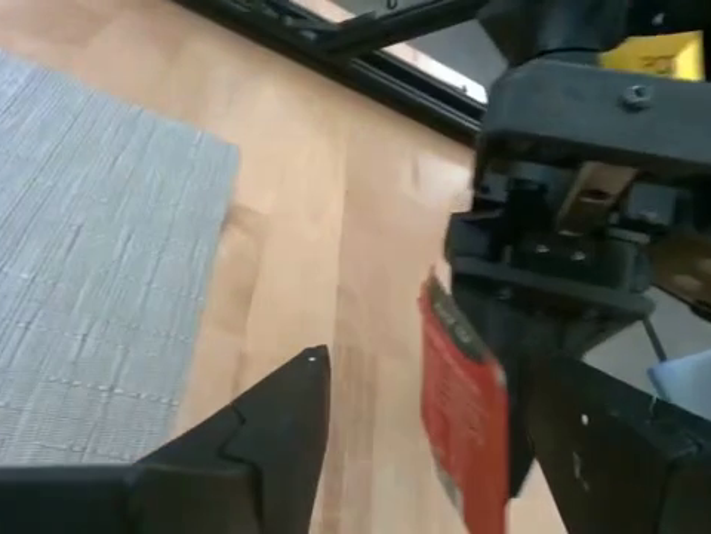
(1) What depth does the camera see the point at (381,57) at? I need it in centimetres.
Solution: 46.8 cm
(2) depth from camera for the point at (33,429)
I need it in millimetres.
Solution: 173 mm
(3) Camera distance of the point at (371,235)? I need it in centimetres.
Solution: 33.0 cm
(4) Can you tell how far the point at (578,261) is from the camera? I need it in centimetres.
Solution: 13.7 cm
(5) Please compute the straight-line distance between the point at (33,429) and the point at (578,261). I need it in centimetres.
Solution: 19.2 cm
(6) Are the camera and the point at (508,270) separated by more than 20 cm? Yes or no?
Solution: no
